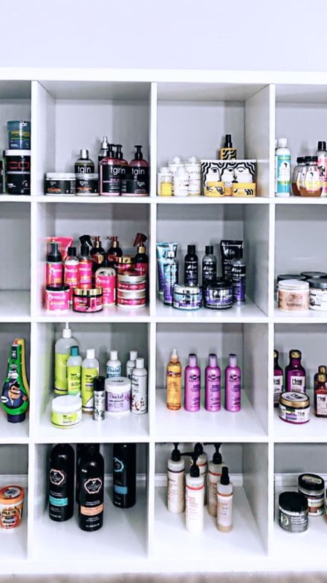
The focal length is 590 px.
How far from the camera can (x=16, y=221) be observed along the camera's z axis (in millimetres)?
2149

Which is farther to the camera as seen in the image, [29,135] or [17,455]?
[17,455]

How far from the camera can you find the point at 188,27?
6.92ft

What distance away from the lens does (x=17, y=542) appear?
195 centimetres

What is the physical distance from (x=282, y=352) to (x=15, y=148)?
3.93 feet

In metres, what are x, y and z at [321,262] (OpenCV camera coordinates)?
(0.59, -0.11, 2.21)

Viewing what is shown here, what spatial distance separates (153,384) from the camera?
184 cm

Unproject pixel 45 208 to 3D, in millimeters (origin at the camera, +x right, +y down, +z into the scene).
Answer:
(-400, -282, 2000)

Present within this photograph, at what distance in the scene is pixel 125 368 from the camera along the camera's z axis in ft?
7.18

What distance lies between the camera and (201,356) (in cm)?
222

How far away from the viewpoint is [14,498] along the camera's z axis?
201 cm

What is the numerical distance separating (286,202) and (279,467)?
107 centimetres

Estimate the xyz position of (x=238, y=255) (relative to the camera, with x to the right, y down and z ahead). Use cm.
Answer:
(27, -13, 211)

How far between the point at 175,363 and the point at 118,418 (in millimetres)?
268

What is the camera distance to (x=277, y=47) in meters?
2.13

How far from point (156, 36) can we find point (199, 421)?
53.3 inches

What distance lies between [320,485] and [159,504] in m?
0.58

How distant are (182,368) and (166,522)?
21.4 inches

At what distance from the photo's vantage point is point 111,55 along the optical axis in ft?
6.88
